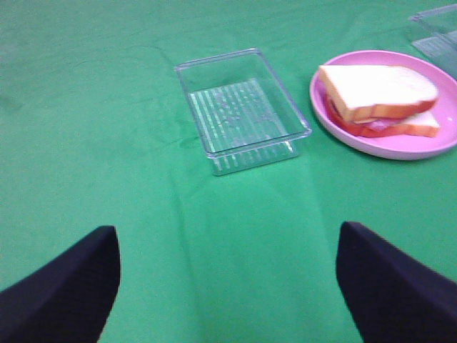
(1) Give the straight-line distance between the plate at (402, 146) and the tool tip. A rough figure will do.
Solution: 0.41 m
